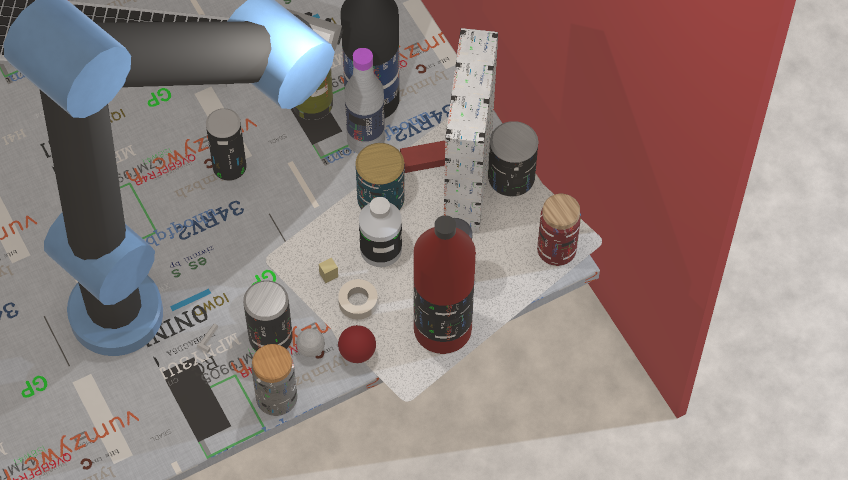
Could you estimate how far the bottle at x=364, y=103 is from the camera (cm)? Round it. Say it as you would aloud.

Three hundred nineteen centimetres

Of point x=324, y=87 and point x=511, y=420, which lies nearer to the camera?

Point x=324, y=87

Let me know the depth of the box at x=470, y=126. (in cm) Round it. Say it as you would aloud.

Three hundred three centimetres

Which one's nearer, point x=25, y=73 or the ball at x=310, y=342?

Point x=25, y=73

